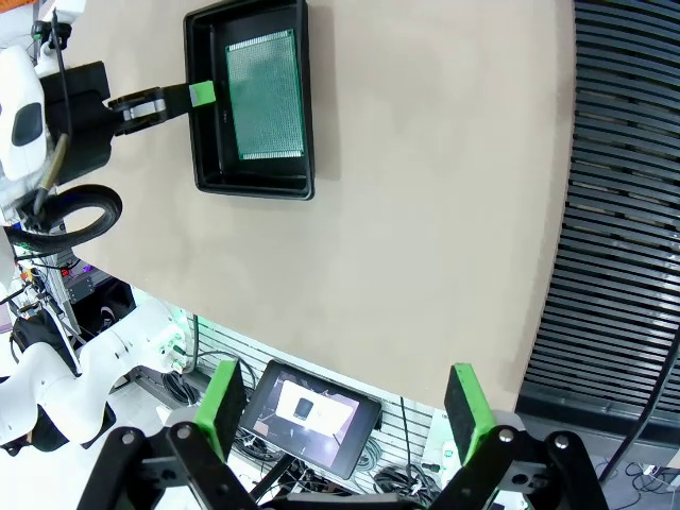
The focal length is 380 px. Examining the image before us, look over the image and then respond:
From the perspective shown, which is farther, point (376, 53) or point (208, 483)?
point (376, 53)

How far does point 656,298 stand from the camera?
0.213 meters

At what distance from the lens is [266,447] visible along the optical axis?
88.8 centimetres

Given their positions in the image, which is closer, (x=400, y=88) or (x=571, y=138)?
(x=571, y=138)

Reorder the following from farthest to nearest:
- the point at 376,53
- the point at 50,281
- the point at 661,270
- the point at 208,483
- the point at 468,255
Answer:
the point at 50,281
the point at 468,255
the point at 376,53
the point at 661,270
the point at 208,483

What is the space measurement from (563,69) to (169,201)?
470 mm

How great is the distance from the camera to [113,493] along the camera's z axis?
6.5 centimetres

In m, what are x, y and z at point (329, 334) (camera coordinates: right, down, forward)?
(-0.010, 0.077, 0.424)

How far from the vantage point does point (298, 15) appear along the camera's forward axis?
0.253 meters

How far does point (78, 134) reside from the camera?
0.711 feet

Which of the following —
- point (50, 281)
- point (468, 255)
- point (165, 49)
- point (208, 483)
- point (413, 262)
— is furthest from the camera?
point (50, 281)

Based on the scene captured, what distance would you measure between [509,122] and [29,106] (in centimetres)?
32.1

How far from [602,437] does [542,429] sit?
0.060 metres

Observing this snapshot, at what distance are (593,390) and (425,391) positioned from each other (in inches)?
7.12

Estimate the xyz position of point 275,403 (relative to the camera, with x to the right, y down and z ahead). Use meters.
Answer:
(-0.120, 0.262, 0.686)

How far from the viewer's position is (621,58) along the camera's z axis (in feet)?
0.546

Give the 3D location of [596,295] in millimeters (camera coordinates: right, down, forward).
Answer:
(193, 23, 240)

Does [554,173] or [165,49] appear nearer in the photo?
[554,173]

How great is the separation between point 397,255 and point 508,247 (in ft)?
0.326

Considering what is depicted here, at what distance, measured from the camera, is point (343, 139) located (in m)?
0.316

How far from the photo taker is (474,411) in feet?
0.324

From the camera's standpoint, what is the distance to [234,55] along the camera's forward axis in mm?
328

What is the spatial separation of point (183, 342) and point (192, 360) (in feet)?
0.193
